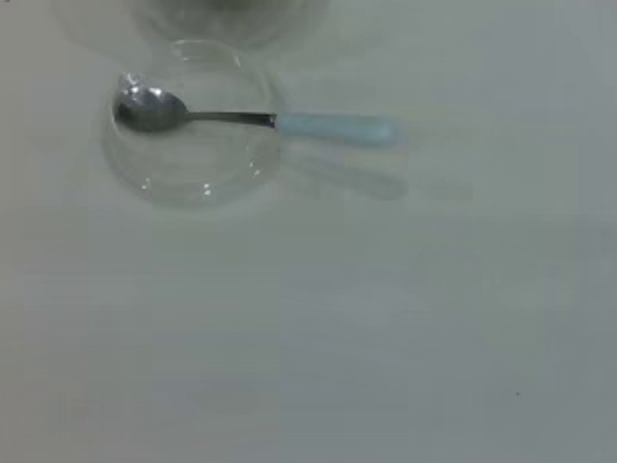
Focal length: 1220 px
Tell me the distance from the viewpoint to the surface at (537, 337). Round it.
around 0.51 metres

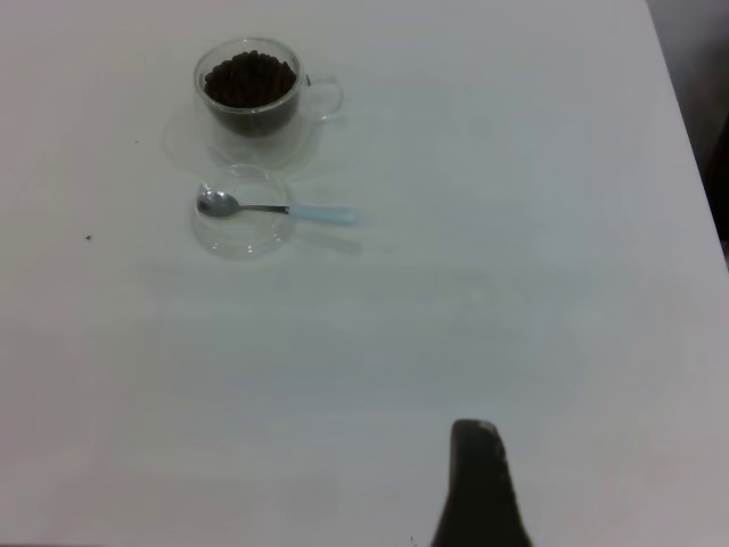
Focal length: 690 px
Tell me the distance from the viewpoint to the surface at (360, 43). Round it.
around 0.68 metres

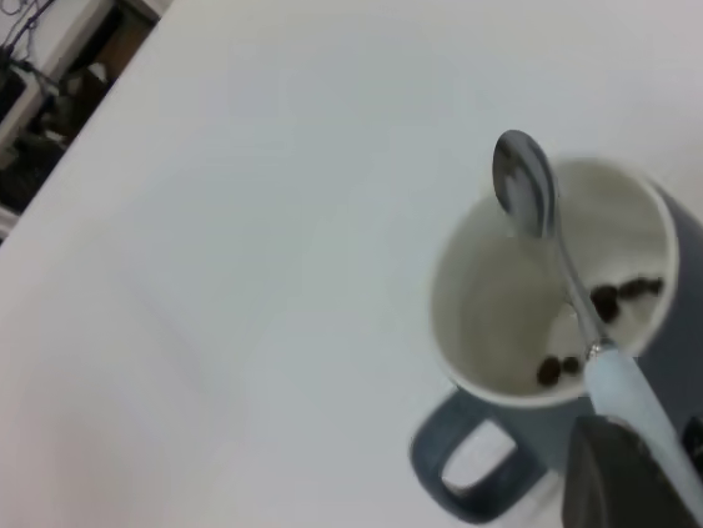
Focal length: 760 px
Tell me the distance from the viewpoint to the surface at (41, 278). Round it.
around 0.62 metres

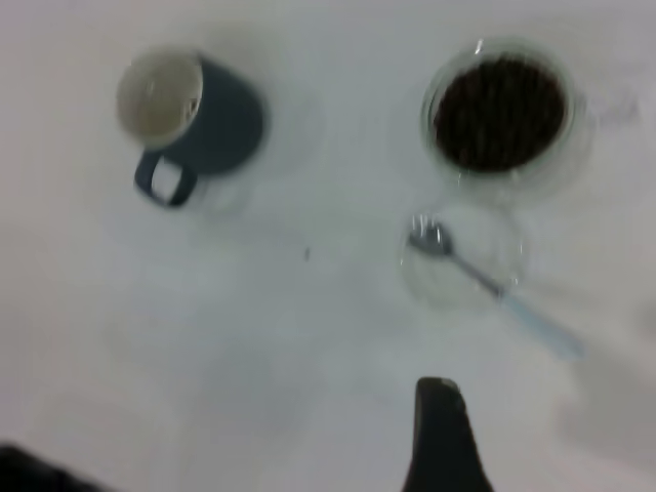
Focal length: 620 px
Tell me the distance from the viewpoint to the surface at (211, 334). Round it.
around 0.51 metres

